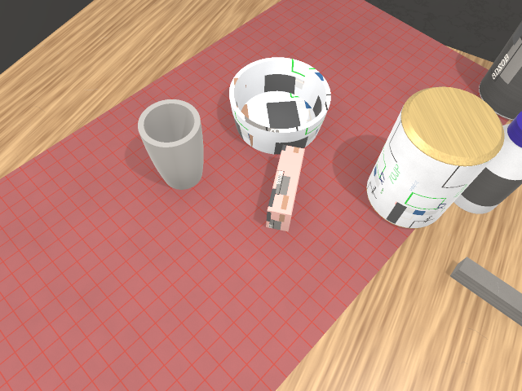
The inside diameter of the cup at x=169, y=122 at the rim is 4.1 centimeters.
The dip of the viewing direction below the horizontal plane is 60 deg.
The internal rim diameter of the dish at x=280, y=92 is 9.1 centimeters.
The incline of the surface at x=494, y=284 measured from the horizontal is 0 deg.
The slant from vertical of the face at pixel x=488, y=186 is 0 deg.
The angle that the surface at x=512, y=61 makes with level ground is 90 deg.
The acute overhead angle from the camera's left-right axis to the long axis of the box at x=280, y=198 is 78 deg.
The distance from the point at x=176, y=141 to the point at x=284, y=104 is 16.2 centimeters.
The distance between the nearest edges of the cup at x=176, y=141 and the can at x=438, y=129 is 15.3 centimeters.
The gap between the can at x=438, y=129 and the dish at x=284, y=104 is 6.4 centimeters.
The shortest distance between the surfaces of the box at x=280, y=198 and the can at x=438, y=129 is 6.5 centimeters.
